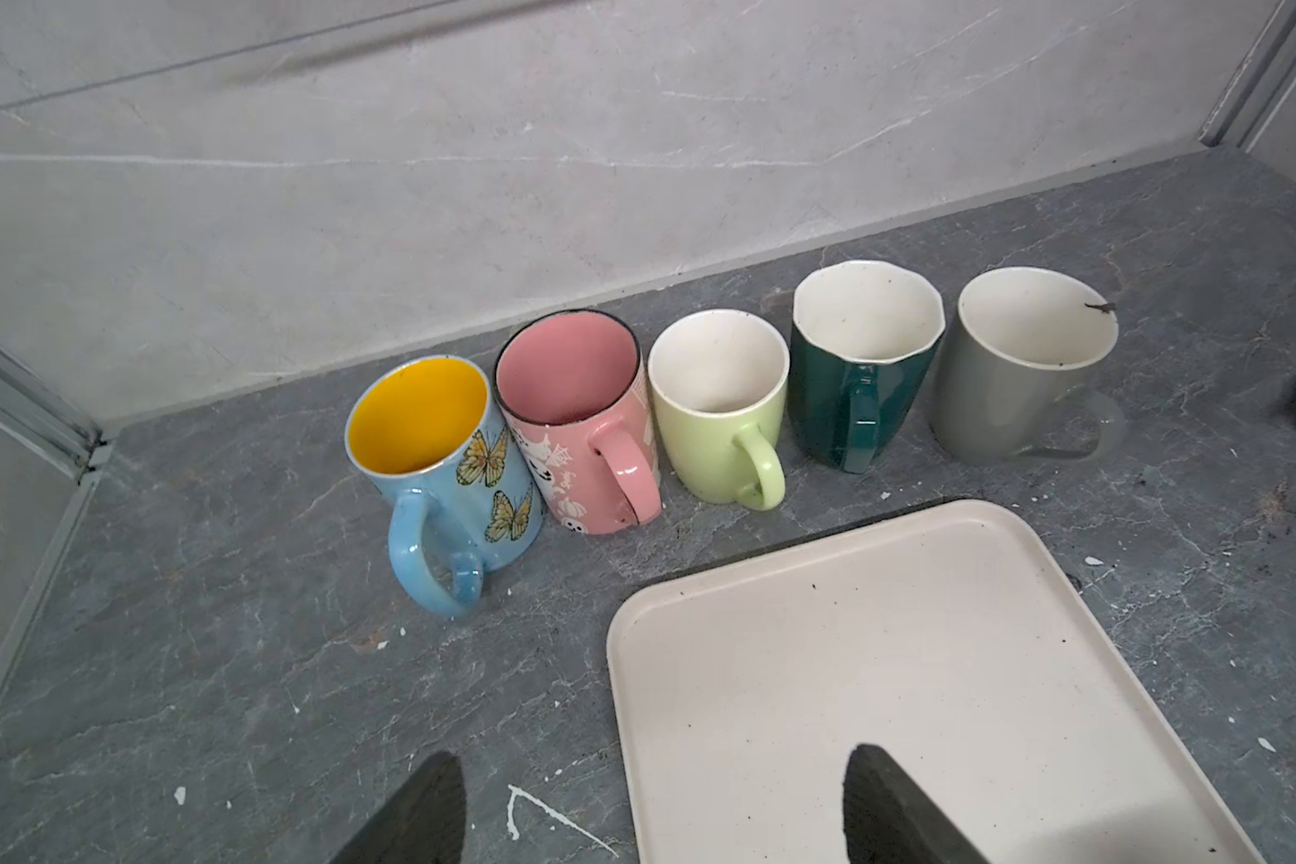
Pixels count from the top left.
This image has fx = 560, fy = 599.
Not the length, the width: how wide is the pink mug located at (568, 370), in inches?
3.0 in
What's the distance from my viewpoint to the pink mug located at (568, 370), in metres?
0.356 m
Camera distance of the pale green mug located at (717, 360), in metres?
0.363 m
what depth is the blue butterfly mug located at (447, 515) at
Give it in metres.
0.316 m
